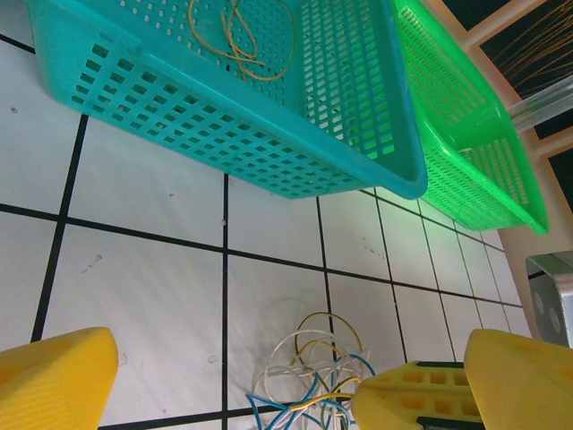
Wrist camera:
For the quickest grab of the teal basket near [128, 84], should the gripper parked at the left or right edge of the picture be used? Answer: Left.
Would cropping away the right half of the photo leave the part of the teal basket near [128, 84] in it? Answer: Yes.
